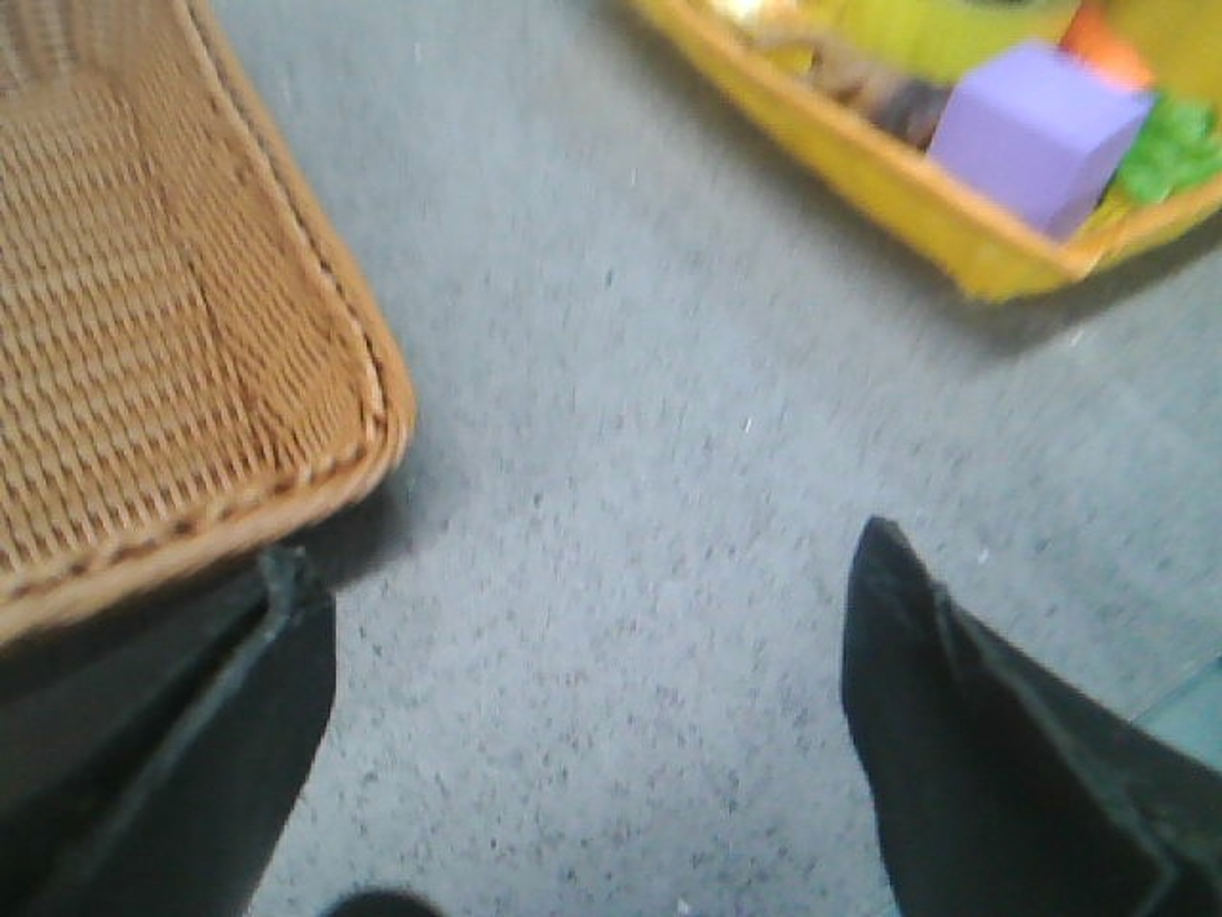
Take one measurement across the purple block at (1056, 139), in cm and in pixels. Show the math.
True span ≈ 7.5 cm
Edge pixels: (961, 83), (1112, 173)
Span in pixels = sqrt((1112 - 961)^2 + (173 - 83)^2) = 176 px
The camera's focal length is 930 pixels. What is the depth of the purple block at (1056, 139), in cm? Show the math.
Depth = focal length * true span / span in pixels = 930 * 7.5 / 176 = 39.6 cm
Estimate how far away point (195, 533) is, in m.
0.232
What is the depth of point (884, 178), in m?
0.373
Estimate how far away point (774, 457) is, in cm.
34.5
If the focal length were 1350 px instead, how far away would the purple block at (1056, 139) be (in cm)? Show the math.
Depth = focal length * true span / span in pixels = 1350 * 7.5 / 176 = 57.5 cm
